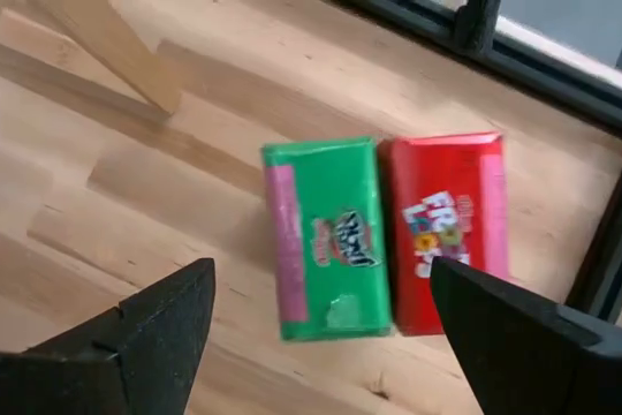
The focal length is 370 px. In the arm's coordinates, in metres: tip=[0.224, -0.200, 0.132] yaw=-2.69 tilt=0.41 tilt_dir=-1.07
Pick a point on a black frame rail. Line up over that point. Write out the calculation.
Black frame rail: pixel (460, 30)
Spot straight below the gripper: (322, 263)
Offset right in the image ≈ 0.093 m
Offset up in the image ≈ 0.137 m
Image right, in the arm's axes = (cos(yaw), sin(yaw)) = (cos(-2.69), sin(-2.69)) = (-0.900, -0.436)
Image up, in the arm's axes = (-sin(yaw), cos(yaw)) = (0.436, -0.900)
Move = offset right · image right + offset up · image up = 0.093 · (-0.900, -0.436) + 0.137 · (0.436, -0.900) = (-0.024, -0.164) m
Target = tip + move = (0.224, -0.200) + (-0.024, -0.164) = (0.200, -0.364) m
Length of the move = √((-0.024)² + (-0.164)²) = 0.166 m
Lined up before the move (within 0.02 m)? 0.166 ≥ 0.02, so no
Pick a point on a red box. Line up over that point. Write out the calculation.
Red box: pixel (441, 171)
Spot straight below the gripper: (322, 263)
Offset right in the image ≈ 0.043 m
Offset up in the image ≈ 0.033 m
Image right, in the arm's axes = (cos(yaw), sin(yaw)) = (cos(-2.69), sin(-2.69)) = (-0.900, -0.436)
Image up, in the arm's axes = (-sin(yaw), cos(yaw)) = (0.436, -0.900)
Move = offset right · image right + offset up · image up = 0.043 · (-0.900, -0.436) + 0.033 · (0.436, -0.900) = (-0.024, -0.048) m
Target = tip + move = (0.224, -0.200) + (-0.024, -0.048) = (0.200, -0.248) m
Length of the move = √((-0.024)² + (-0.048)²) = 0.054 m
Lined up before the move (within 0.02 m)? 0.054 ≥ 0.02, so no
